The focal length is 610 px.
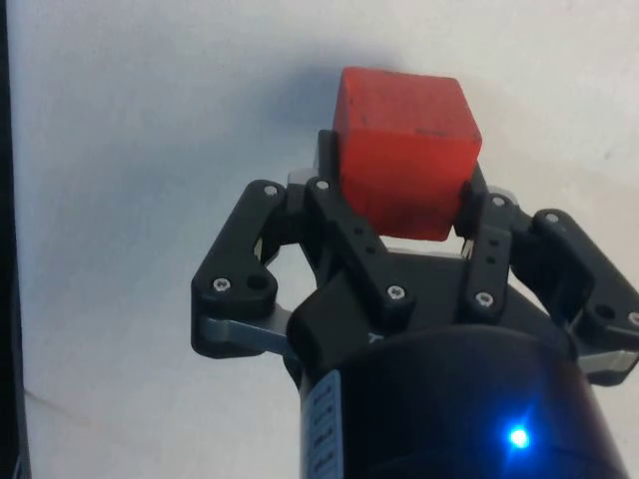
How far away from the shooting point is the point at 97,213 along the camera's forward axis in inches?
13.58

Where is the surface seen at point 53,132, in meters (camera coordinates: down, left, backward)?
(-0.060, 0.136, -0.311)

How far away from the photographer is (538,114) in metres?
0.307

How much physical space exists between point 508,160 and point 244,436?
30.7 centimetres

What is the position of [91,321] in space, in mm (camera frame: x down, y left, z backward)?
(47, 151, -402)

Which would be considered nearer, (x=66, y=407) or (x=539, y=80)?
(x=539, y=80)

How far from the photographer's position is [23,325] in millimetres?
404

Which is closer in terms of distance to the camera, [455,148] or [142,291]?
[455,148]

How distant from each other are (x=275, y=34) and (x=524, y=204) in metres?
0.167

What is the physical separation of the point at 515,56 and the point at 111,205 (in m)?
0.225

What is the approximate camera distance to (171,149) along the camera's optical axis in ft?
1.045

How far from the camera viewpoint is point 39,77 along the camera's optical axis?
0.292m

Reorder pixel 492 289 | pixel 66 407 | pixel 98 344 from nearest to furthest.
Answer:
pixel 492 289 < pixel 98 344 < pixel 66 407

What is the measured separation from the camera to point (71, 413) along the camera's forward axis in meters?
0.467

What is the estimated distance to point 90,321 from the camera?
1.320ft

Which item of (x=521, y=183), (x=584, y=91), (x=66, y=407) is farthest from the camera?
(x=66, y=407)

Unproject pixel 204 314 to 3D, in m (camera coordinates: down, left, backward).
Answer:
(0.016, 0.028, -0.147)

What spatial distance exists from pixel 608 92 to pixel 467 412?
0.819 ft

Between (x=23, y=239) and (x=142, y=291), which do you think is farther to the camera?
(x=142, y=291)

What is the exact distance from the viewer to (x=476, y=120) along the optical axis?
309 millimetres

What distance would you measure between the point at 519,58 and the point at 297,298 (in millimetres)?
192

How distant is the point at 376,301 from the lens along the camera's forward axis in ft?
0.453

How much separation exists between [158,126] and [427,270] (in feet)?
0.660
